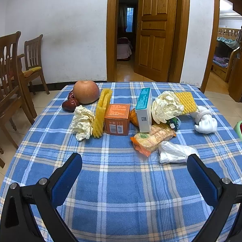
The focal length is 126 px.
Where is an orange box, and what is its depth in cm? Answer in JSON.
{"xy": [117, 122], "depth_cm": 22.9}
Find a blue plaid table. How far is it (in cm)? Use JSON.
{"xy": [116, 179], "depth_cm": 17.5}
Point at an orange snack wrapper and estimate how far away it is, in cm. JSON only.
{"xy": [153, 139], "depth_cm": 21.8}
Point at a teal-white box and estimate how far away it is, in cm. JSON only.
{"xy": [145, 110], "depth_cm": 20.0}
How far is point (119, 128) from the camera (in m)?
0.238
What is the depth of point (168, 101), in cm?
23.8
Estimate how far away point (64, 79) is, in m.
1.572
